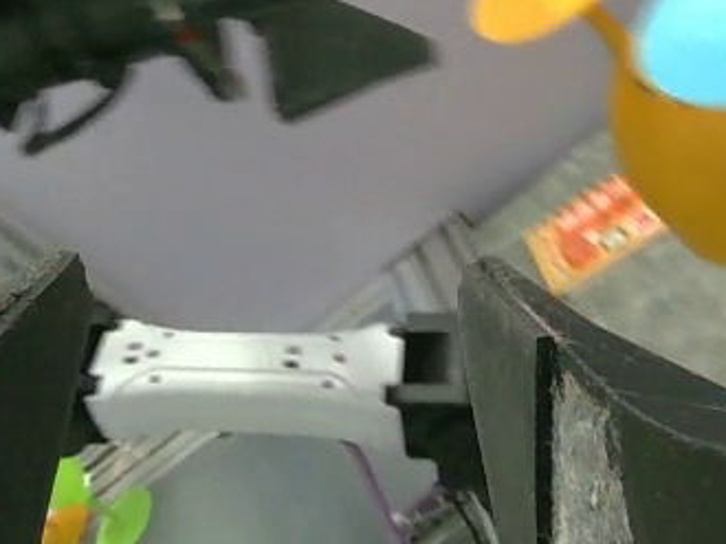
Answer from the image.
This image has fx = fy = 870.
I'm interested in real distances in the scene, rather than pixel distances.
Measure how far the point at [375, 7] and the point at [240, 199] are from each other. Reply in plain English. I get 8.3 inches.
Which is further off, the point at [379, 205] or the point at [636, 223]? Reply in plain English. The point at [379, 205] is the farther one.
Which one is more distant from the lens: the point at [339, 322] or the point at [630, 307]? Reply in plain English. Probably the point at [339, 322].
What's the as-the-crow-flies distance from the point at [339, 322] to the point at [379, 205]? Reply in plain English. About 4.8 inches.
